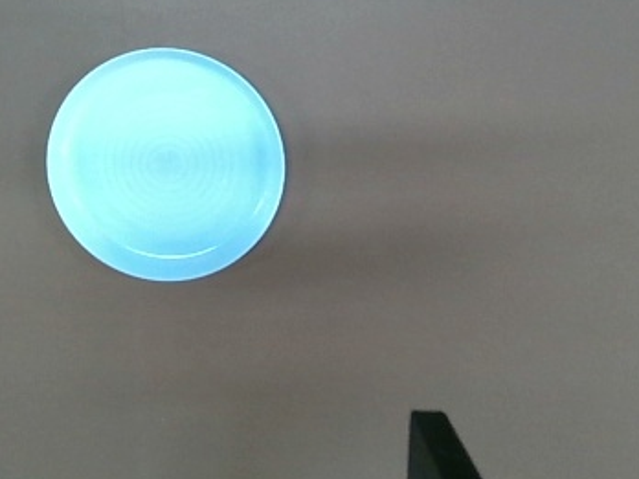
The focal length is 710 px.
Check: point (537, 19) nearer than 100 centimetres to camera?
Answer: Yep
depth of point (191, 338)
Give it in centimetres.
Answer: Roughly 60.2 centimetres.
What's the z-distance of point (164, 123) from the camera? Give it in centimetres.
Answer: It's roughly 54.4 centimetres from the lens.
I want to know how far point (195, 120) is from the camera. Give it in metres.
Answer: 0.545 metres from the camera.
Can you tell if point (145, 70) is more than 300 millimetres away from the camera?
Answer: Yep
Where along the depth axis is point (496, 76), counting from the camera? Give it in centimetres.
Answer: That's 55.3 centimetres.
